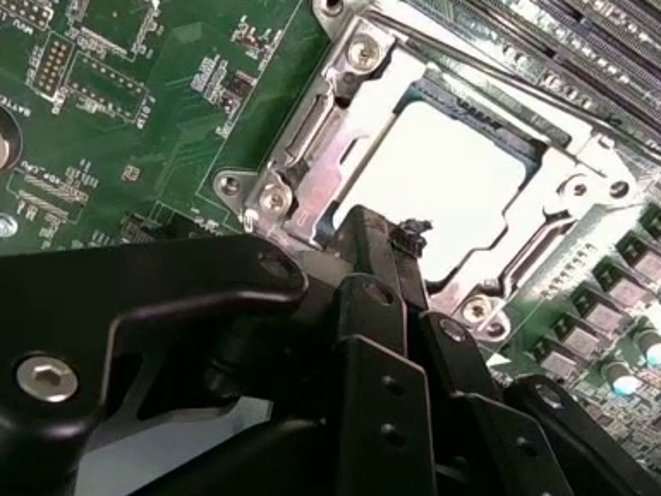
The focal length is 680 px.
lens-to-green motherboard at (103, 67) distance	0.179 m
the cpu at (466, 189) depth estimate	0.185 m
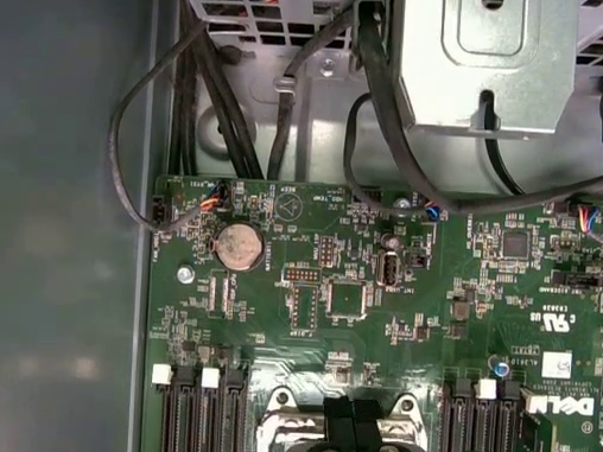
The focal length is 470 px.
lens-to-green motherboard at (335, 299) distance	0.209 m
the spot at (265, 2) depth estimate	0.177 m
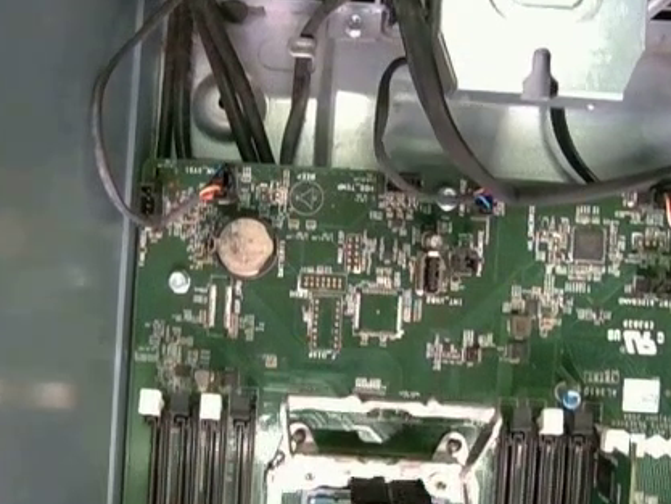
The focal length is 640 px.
lens-to-spot at (454, 363) distance	0.229 m
the coin battery at (246, 247) depth estimate	0.224 m
